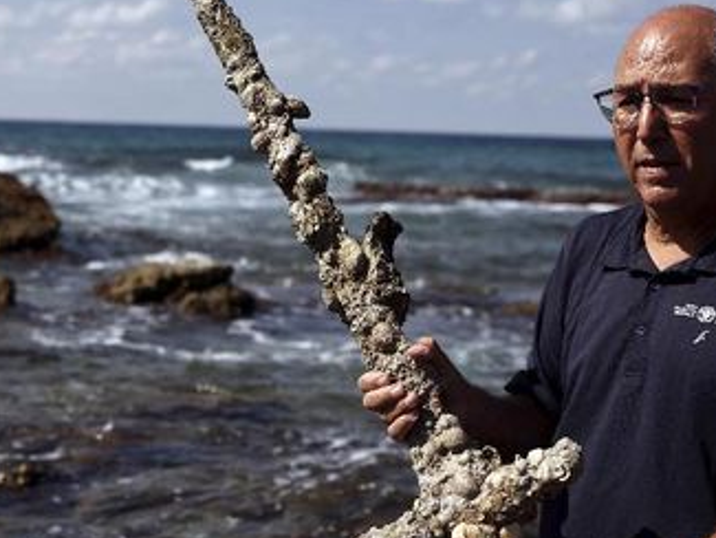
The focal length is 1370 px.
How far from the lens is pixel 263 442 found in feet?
35.3

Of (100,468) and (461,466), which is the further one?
(100,468)

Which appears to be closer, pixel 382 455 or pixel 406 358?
pixel 406 358

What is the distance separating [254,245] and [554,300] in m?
25.3

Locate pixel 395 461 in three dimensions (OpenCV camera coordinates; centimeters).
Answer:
(28, 143, 1015)

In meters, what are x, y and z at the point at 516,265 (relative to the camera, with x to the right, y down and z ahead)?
(3.00, -0.06, 26.04)

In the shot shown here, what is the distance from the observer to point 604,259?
3100 mm

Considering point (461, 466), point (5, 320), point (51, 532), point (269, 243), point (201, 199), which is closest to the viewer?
point (461, 466)

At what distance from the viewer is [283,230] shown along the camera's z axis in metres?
32.7

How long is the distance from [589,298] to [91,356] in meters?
11.7

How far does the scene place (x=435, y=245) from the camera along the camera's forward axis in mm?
29564

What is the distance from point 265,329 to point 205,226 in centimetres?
1724

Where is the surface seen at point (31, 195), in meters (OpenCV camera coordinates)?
(-6.56, -1.48, 27.57)

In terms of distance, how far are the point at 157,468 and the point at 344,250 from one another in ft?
23.8

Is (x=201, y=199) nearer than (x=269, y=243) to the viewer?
No

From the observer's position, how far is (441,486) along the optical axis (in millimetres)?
2629

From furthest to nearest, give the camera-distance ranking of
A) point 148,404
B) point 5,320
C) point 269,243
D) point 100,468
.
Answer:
point 269,243
point 5,320
point 148,404
point 100,468

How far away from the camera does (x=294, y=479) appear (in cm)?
957

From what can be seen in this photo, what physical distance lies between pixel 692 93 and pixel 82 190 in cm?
4405

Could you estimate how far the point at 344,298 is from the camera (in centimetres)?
282

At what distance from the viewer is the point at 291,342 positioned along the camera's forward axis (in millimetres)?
15850

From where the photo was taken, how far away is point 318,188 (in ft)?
9.32

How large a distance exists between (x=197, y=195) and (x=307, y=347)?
31636mm
